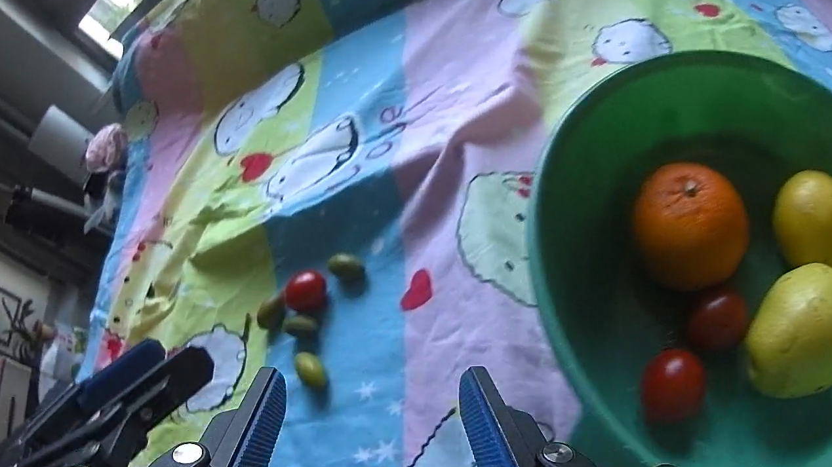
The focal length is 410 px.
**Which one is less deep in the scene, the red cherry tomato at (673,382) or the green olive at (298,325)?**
The red cherry tomato sits closer.

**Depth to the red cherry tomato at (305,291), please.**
It's 27.9 cm away.

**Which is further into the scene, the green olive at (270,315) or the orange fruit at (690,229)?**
The green olive is more distant.

